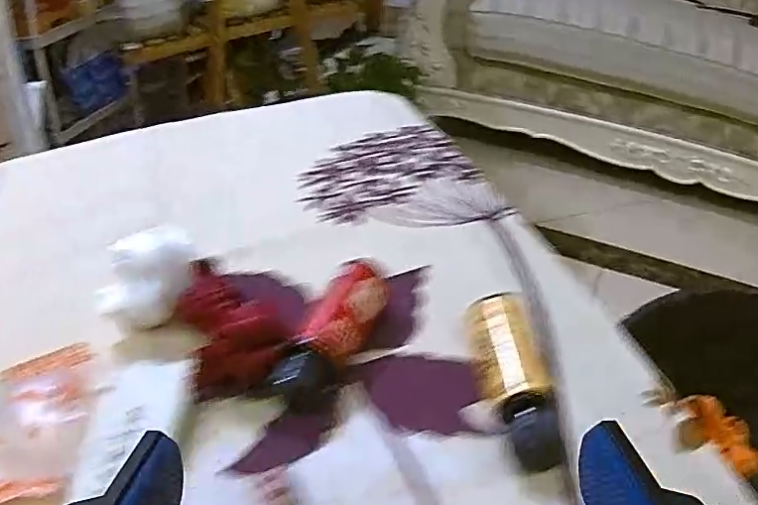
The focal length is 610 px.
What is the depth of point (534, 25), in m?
1.423
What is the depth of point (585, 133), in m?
1.546
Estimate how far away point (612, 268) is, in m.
1.320
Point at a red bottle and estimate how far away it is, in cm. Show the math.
Location: (340, 318)
Endpoints: (305, 320), (355, 352)
Apparent span = sqrt((355 - 305)^2 + (352 - 320)^2) = 59 px
Real span: about 2.3 cm
Depth = focal length * real span / apparent span = 610 * 2.3 / 59 = 23.8 cm
